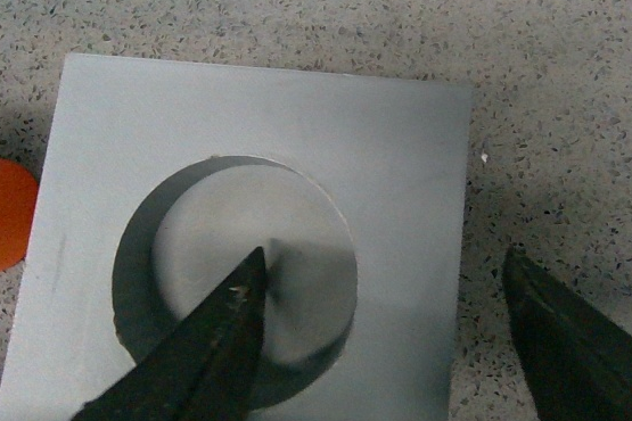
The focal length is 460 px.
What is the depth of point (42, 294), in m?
0.095
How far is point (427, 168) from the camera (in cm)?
9.1
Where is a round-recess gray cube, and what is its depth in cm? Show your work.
Location: (405, 141)
Opposite edges: (30, 239), (458, 271)
Apparent size = sqrt((458 - 30)**2 + (271 - 239)**2) = 429 px
True size ~ 9.1 cm
Distance from the camera = focal length * true size / apparent size = 460 * 9.1 / 429 = 9.8 cm
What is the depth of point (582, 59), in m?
0.174
